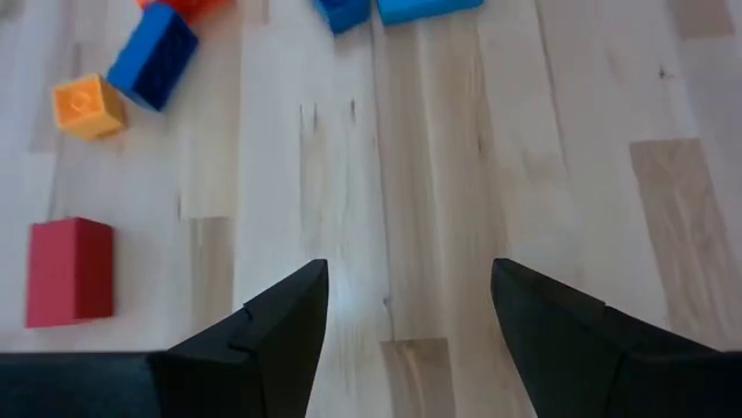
Please estimate the real-world length of the red block at 70,271, taking its longest visible dimension.
A) 10 cm
B) 6 cm
=> B
The red block at 70,271 — depth?
A) 21 cm
B) 11 cm
C) 5 cm
=> A
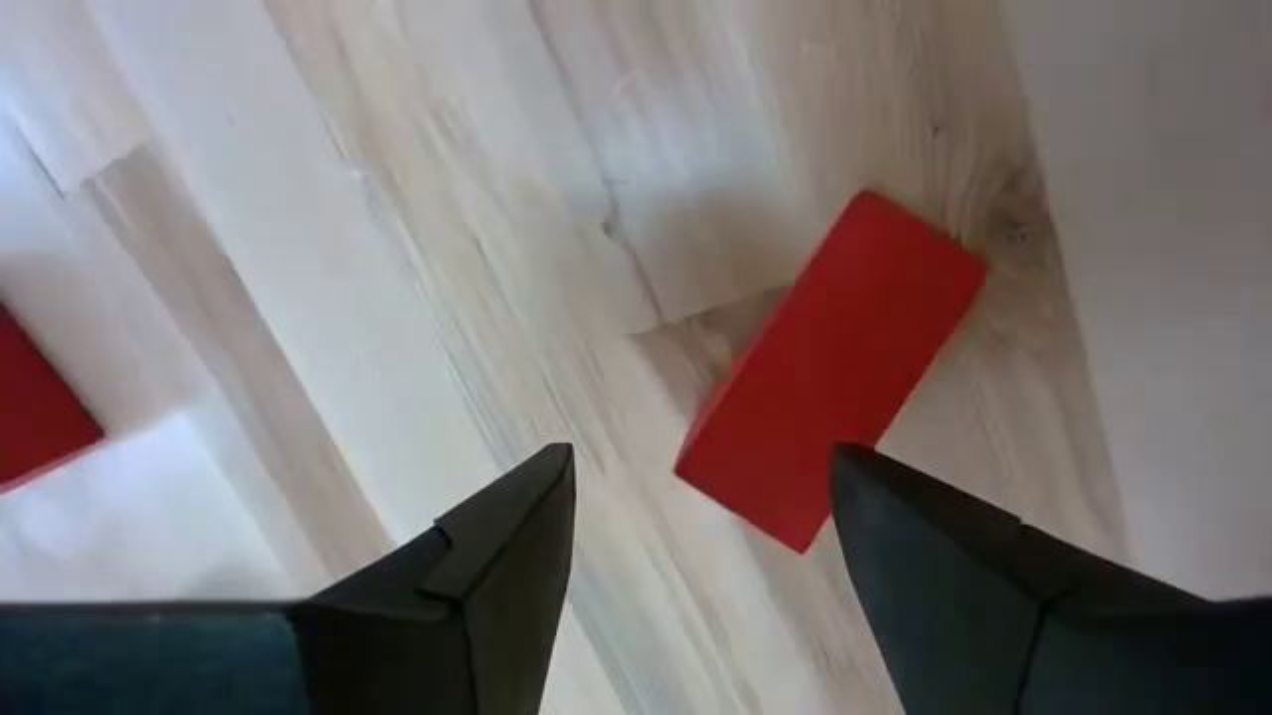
The red block at 831,368 — depth?
A) 12 cm
B) 6 cm
C) 24 cm
=> A
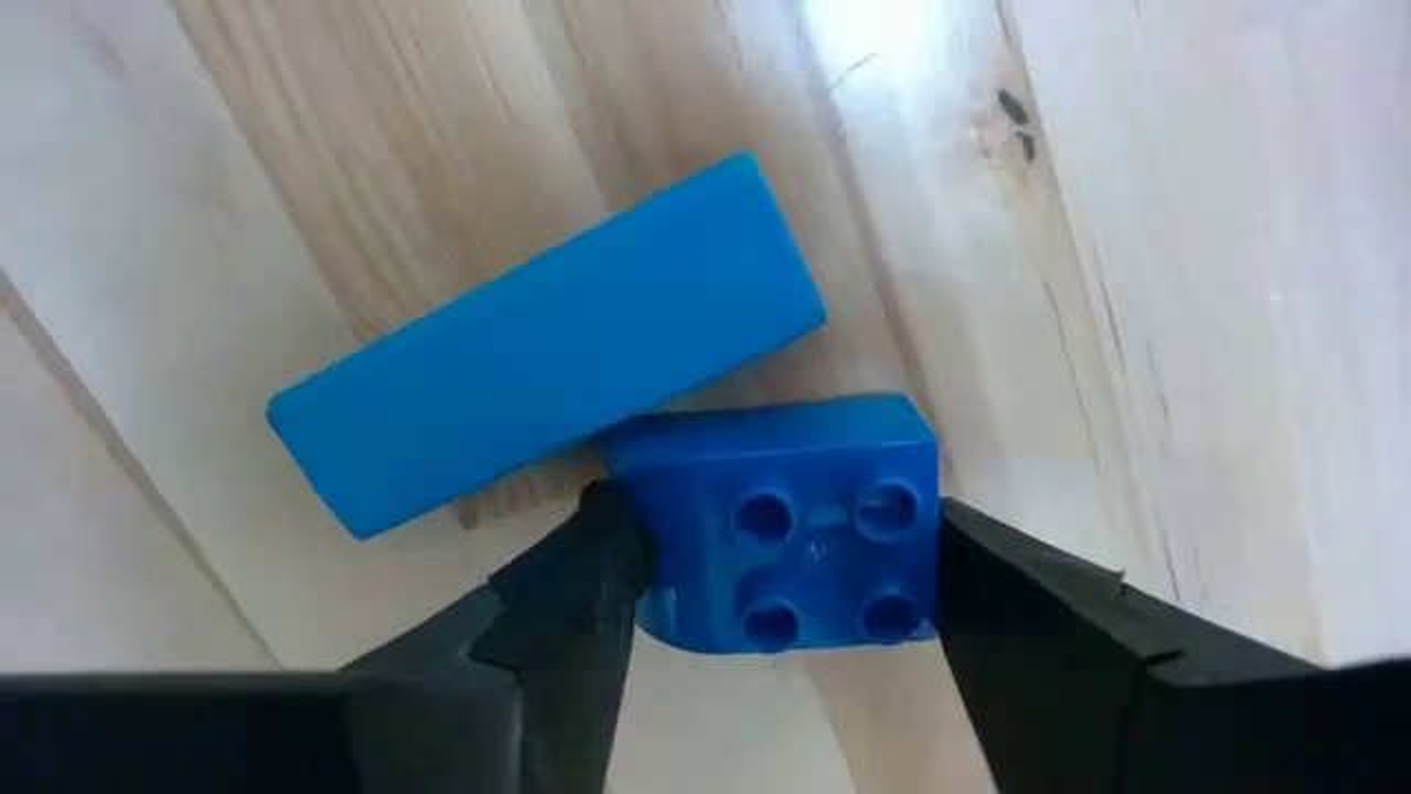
The long blue bar at 541,376 — depth?
A) 6 cm
B) 9 cm
=> B
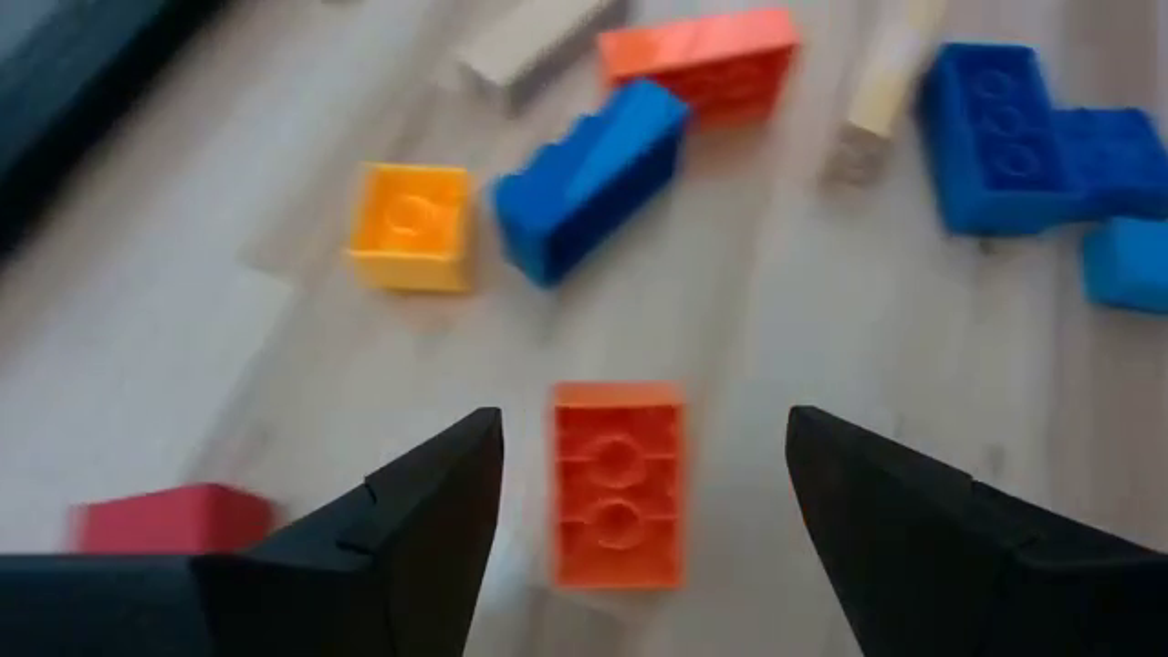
The orange brick at 619,482 — depth?
A) 6 cm
B) 64 cm
C) 14 cm
D) 30 cm
=> C
